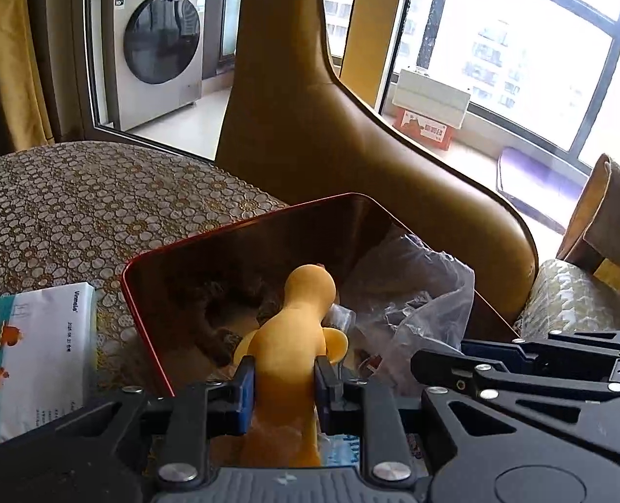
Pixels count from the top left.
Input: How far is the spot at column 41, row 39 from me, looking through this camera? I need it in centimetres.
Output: about 91 centimetres
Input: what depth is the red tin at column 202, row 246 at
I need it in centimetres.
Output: about 21 centimetres
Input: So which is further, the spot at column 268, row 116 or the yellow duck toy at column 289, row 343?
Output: the spot at column 268, row 116
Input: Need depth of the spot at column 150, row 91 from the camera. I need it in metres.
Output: about 1.51 metres
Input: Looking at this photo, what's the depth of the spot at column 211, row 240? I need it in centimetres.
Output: about 21 centimetres
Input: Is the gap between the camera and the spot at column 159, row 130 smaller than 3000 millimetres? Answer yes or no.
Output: yes
